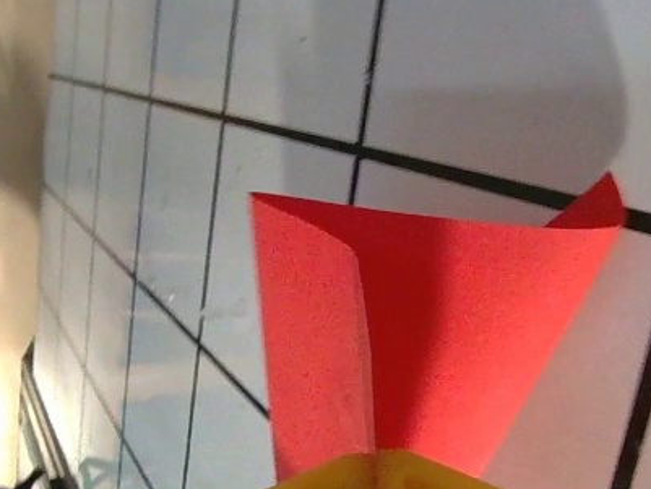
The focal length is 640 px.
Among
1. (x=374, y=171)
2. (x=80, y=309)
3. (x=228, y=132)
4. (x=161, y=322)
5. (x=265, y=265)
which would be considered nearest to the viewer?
(x=265, y=265)

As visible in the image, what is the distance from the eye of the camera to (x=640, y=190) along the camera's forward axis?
112 mm

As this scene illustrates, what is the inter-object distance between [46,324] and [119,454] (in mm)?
250

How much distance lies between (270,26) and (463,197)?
0.120 m

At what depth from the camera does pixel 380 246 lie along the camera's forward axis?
0.112m

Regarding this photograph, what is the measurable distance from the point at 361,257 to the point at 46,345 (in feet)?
1.853

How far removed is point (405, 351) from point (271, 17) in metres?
0.156

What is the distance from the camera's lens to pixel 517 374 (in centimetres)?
12.8

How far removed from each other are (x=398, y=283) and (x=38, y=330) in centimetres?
60.4

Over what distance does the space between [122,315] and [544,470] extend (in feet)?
1.025

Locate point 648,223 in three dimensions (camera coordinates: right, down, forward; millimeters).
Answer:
(58, -4, 111)

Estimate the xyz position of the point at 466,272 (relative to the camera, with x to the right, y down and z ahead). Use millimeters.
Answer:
(26, 5, 115)

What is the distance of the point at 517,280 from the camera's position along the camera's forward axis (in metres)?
0.116

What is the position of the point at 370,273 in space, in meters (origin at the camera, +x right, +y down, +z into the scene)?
(0.008, 0.005, 0.113)

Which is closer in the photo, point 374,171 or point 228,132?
point 374,171

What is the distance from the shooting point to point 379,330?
0.117 metres

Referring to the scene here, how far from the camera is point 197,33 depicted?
29.4cm

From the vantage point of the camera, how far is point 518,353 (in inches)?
4.93

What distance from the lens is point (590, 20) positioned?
0.399 ft

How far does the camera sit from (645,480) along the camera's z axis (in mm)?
111

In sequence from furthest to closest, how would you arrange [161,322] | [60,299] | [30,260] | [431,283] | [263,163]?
[30,260], [60,299], [161,322], [263,163], [431,283]

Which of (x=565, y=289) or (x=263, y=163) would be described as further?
(x=263, y=163)
